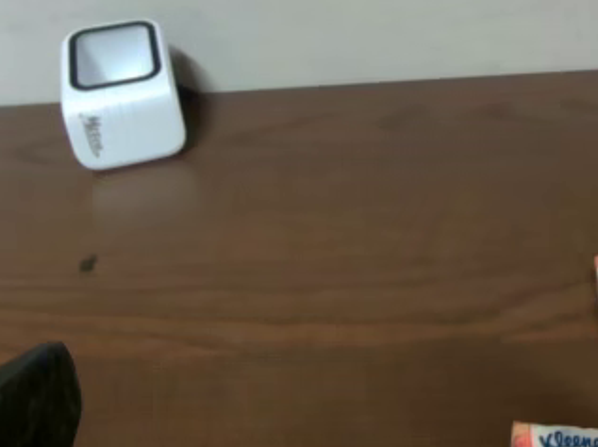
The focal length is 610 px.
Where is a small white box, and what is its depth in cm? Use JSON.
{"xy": [123, 95], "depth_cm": 47.8}
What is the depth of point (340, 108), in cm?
57.6
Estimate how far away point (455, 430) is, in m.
0.276
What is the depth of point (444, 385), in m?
0.298
